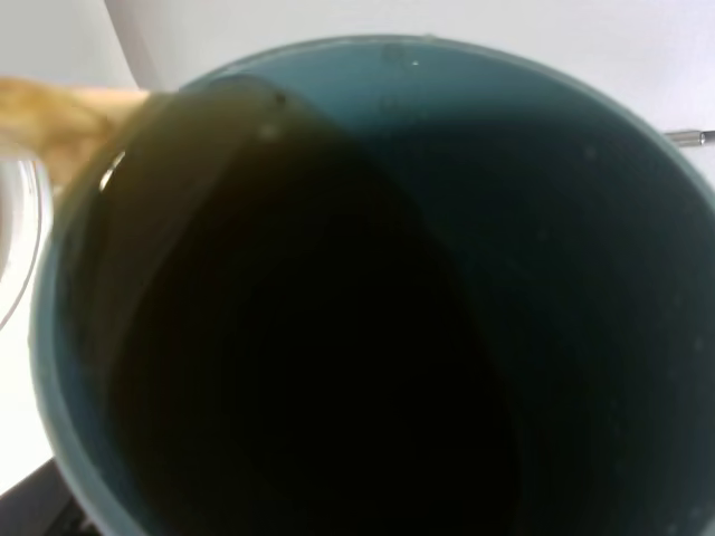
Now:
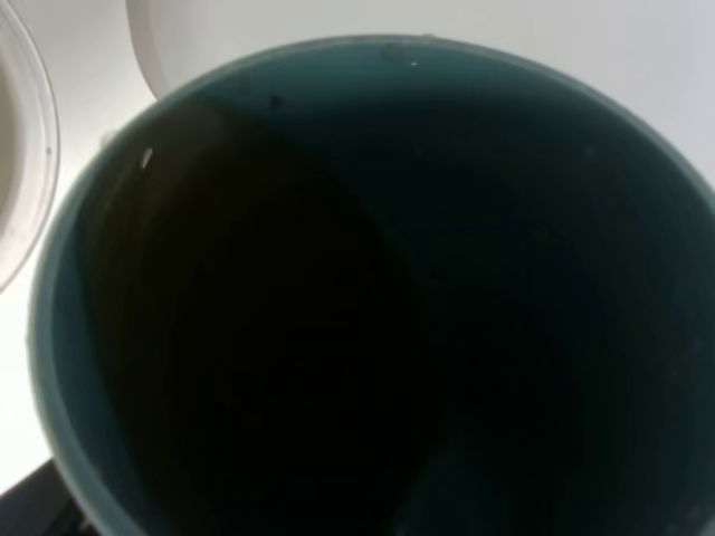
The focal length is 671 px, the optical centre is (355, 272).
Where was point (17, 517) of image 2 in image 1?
on the gripper
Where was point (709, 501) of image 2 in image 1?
on the gripper
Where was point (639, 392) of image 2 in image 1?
on the gripper
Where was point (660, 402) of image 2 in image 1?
on the gripper
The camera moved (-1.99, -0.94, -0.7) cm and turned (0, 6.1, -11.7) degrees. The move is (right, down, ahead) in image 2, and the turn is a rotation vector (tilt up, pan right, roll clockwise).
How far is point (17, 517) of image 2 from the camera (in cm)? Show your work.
Same point in image 1: it moves with the camera, so can't triangulate
Depth by eye ≈ 7.9 cm
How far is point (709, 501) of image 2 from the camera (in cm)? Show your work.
Same point in image 1: it moves with the camera, so can't triangulate
Depth by eye ≈ 9.1 cm
